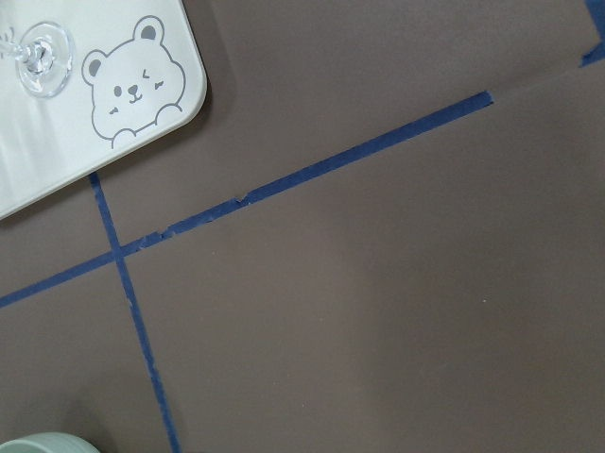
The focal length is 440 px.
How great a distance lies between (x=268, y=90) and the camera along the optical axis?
1.106ft

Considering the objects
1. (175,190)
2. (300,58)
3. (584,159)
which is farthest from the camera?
(175,190)

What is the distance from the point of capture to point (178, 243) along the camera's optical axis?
1.211 feet

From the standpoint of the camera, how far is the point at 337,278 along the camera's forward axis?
0.323 metres

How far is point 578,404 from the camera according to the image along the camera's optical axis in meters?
0.273

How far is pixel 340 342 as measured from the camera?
12.74 inches

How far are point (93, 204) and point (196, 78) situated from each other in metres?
0.152

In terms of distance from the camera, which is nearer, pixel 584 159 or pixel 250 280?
pixel 584 159

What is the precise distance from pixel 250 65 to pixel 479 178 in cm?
19.1

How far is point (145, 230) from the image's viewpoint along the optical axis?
380mm

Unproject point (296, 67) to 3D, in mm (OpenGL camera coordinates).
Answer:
(-6, 119, -329)

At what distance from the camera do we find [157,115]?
1.209ft

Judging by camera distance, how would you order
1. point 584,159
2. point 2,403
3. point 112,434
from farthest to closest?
point 2,403 > point 112,434 > point 584,159

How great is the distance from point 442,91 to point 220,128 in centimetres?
17.1

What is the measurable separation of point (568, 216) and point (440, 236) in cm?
7.8

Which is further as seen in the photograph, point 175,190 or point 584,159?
point 175,190

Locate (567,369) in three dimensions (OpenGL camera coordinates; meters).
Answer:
(0.166, -0.091, -0.274)

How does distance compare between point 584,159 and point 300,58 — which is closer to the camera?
point 584,159

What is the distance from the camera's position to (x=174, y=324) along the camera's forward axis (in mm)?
373

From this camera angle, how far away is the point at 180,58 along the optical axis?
36.0 cm

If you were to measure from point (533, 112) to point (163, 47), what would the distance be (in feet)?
0.947

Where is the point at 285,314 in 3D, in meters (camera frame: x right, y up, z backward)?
(-0.014, -0.069, -0.338)
